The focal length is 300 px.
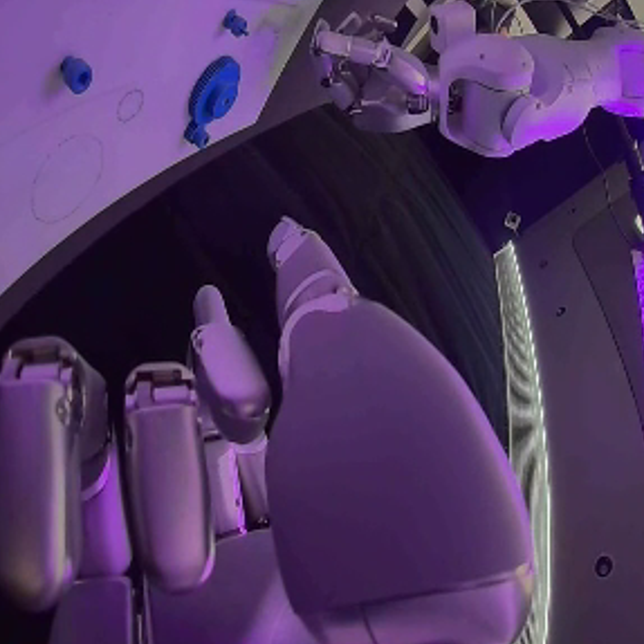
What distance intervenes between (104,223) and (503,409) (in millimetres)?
2203

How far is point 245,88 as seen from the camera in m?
0.313

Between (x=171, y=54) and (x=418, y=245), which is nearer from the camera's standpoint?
(x=171, y=54)

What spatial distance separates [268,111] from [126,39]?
1.062 ft

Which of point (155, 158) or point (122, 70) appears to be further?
point (155, 158)

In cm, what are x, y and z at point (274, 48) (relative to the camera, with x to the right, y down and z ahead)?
(-4.9, -25.4, 29.5)

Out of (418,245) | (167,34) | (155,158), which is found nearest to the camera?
(167,34)

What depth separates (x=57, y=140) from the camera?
13.1cm

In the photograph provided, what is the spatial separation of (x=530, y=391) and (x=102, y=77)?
8.049 feet

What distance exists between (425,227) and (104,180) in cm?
158.0

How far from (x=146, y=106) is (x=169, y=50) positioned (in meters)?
0.042

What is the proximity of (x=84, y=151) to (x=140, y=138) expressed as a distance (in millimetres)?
59

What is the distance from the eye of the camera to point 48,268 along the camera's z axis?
19.8 cm

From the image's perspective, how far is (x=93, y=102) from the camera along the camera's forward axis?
0.139m

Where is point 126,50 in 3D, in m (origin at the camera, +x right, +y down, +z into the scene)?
(-0.116, -0.138, 0.135)

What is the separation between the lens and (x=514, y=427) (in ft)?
5.576

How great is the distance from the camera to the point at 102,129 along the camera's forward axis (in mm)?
163

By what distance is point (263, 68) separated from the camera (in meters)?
0.312

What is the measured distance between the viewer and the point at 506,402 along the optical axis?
187.7cm

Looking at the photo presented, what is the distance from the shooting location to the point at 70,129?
0.445 ft

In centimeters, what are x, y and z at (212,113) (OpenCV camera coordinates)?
(-10.1, -16.2, 25.3)

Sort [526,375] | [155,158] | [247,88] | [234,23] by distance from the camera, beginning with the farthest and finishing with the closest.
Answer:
[526,375], [247,88], [155,158], [234,23]
